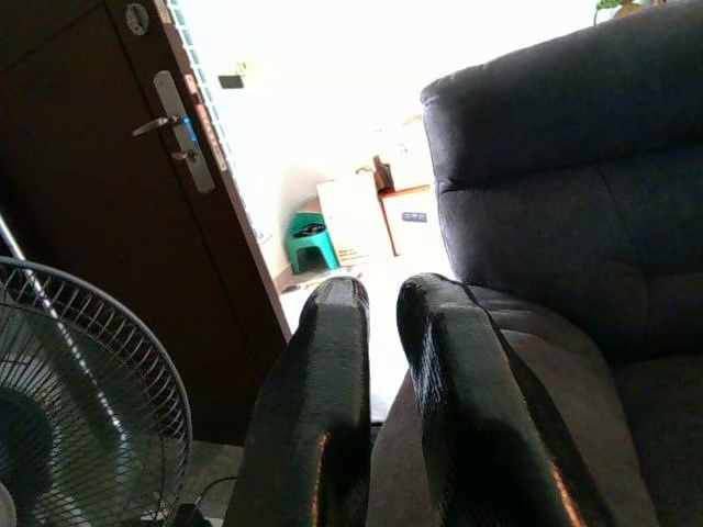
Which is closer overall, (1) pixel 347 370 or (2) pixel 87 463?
(1) pixel 347 370

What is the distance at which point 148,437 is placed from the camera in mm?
422

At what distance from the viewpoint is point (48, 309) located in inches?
14.66

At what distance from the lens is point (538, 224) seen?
2.480ft

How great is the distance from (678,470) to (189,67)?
1.113 meters

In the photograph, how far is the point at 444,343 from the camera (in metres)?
0.067

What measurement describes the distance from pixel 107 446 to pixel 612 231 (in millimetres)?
743

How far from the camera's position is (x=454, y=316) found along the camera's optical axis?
72 mm

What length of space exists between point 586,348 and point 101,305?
613mm

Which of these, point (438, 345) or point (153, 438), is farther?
point (153, 438)

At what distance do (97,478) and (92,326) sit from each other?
14.9 cm

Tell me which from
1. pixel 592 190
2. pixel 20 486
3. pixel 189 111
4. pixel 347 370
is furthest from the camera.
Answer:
pixel 189 111

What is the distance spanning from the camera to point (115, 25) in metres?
0.958

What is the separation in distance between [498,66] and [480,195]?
230mm

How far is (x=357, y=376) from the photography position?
66 mm

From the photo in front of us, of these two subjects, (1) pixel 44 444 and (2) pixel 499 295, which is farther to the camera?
(2) pixel 499 295

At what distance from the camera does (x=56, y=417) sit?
39.9cm

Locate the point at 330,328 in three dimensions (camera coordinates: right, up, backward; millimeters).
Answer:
(-4, -11, -73)

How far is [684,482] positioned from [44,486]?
2.199 ft

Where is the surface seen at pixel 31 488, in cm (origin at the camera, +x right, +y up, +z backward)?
(-28.3, -19.7, -38.4)

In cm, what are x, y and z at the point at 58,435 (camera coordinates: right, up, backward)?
(-27.1, -15.8, -40.1)

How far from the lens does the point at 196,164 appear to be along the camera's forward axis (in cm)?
103.0

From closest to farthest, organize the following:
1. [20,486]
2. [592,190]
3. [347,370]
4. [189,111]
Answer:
[347,370], [20,486], [592,190], [189,111]
